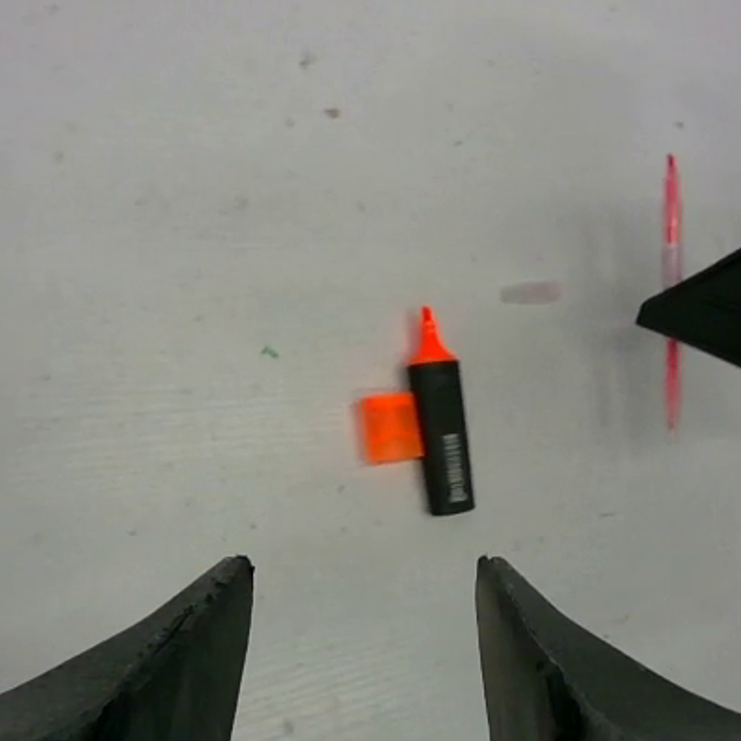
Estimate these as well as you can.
Q1. Which sideways nudge to the thin pink pen located at column 673, row 203 is the risky one with the orange cap located at column 391, row 438 nearby, right or left from the camera's view?
A1. left

Q2. The thin pink pen located at column 673, row 203 is not as close as the orange cap located at column 391, row 438 to which side edge of the photo, left or right?
A2. left

